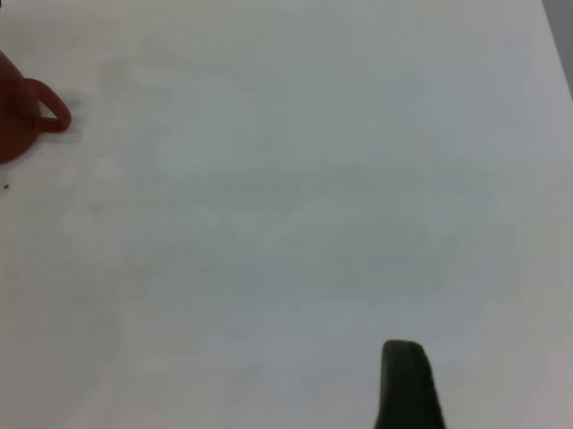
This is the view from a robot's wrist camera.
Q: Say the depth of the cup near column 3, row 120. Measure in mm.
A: 535 mm
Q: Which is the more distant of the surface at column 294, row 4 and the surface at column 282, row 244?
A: the surface at column 294, row 4
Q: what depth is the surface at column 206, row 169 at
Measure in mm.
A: 569 mm
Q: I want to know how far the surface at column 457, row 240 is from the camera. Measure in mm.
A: 530 mm
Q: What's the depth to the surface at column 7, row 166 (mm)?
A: 574 mm
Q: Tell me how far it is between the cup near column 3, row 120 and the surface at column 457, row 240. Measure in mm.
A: 397 mm
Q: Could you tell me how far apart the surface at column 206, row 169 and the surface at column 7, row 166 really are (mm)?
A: 180 mm
